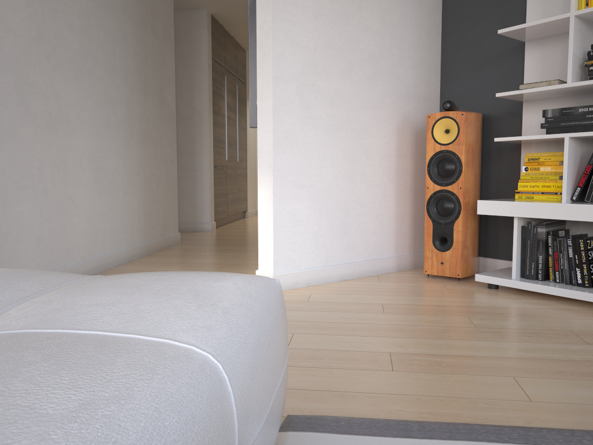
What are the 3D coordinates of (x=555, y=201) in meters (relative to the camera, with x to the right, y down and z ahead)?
(1.35, -0.11, 2.67)

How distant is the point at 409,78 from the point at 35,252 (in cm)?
250

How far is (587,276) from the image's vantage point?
8.33 ft

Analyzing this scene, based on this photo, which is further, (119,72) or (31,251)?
(119,72)

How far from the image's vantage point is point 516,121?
3.17 m

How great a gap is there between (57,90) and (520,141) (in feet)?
8.78

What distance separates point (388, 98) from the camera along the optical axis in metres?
3.29

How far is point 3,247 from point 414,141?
252 cm

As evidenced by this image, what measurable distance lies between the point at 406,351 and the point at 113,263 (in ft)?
7.96

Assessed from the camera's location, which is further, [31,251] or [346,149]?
[346,149]

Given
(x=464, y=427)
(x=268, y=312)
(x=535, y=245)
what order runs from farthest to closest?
(x=535, y=245) > (x=464, y=427) > (x=268, y=312)

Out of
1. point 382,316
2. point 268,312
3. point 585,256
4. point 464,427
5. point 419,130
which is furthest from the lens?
point 419,130

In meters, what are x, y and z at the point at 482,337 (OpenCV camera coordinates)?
(0.73, 0.45, 2.02)

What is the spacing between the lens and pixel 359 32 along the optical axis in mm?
3097

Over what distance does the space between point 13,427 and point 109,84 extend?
3489mm

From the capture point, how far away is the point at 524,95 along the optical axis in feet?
9.40

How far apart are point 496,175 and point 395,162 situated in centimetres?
64

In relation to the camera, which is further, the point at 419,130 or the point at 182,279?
the point at 419,130

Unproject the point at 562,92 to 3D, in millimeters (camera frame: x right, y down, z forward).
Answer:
(1444, -703, 2787)

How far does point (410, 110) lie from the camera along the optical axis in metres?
3.43

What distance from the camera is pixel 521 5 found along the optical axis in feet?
10.2

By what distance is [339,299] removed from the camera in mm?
2657

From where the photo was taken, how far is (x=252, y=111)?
2.92 metres
